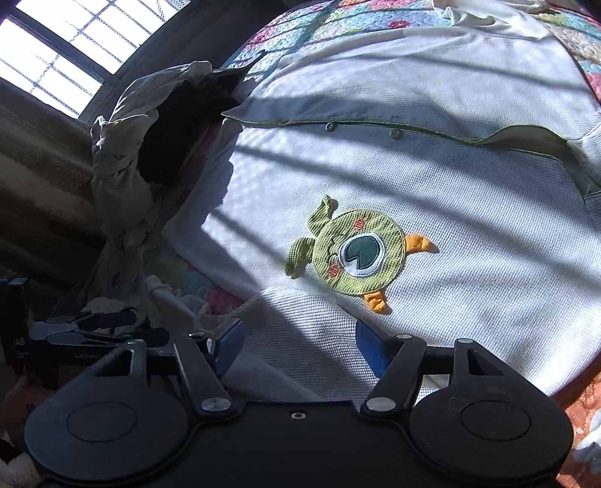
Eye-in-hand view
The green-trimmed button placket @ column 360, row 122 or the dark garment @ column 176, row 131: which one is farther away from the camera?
the dark garment
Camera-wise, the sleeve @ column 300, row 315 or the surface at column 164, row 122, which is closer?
the sleeve @ column 300, row 315
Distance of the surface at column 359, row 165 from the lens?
316 millimeters
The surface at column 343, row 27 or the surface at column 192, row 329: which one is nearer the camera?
the surface at column 192, row 329
